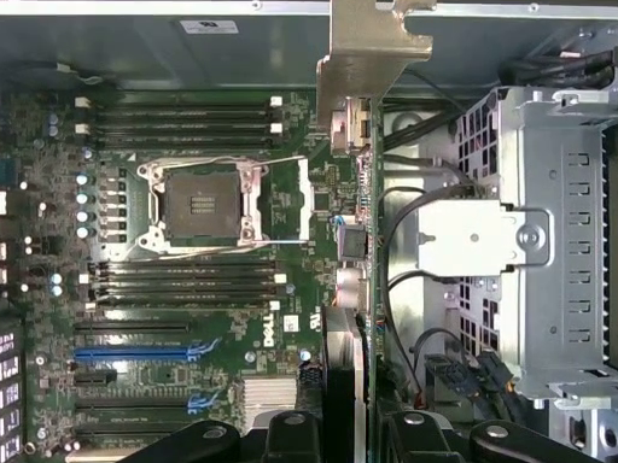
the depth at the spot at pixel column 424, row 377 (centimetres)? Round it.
36
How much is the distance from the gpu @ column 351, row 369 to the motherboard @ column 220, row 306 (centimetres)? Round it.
25
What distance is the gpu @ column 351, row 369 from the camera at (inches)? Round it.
5
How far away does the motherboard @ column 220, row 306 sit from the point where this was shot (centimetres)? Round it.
37
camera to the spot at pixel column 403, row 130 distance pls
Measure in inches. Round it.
15
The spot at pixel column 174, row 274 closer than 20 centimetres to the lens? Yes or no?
no
